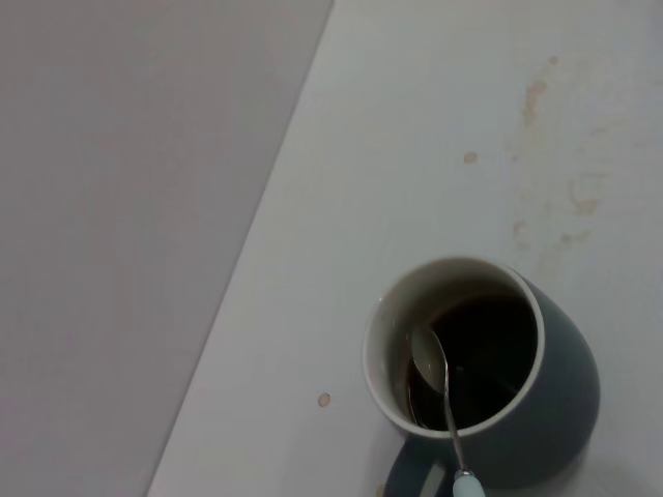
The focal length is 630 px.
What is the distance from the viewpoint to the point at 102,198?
382 millimetres

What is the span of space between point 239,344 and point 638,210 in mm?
270

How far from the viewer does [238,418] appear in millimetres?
425

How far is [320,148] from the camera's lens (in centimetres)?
49.0

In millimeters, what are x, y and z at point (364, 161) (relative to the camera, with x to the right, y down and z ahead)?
(29, -65, 455)

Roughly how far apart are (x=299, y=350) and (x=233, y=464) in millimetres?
84

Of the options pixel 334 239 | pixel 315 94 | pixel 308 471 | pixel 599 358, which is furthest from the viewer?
pixel 315 94

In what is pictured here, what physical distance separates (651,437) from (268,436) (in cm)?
22.3

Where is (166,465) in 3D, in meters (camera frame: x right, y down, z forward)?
(-0.109, 0.148, 0.439)

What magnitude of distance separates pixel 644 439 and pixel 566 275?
8.9 cm

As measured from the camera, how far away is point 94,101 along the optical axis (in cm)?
37.3

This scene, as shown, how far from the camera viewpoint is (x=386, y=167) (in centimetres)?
44.0

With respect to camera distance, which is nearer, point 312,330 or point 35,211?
point 35,211

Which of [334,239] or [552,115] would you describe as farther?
[334,239]

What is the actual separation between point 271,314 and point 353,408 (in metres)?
0.10

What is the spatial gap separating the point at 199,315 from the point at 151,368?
0.05m

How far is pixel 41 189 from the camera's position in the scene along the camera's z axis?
1.145 ft

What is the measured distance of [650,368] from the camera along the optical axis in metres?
0.29

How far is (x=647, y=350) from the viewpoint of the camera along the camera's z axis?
0.30m

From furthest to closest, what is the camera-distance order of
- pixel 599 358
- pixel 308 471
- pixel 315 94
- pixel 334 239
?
pixel 315 94 → pixel 334 239 → pixel 308 471 → pixel 599 358

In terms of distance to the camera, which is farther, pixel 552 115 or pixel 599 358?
pixel 552 115

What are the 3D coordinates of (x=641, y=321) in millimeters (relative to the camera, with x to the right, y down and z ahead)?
(151, 34, 304)

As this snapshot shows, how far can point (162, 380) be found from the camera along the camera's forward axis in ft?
1.44
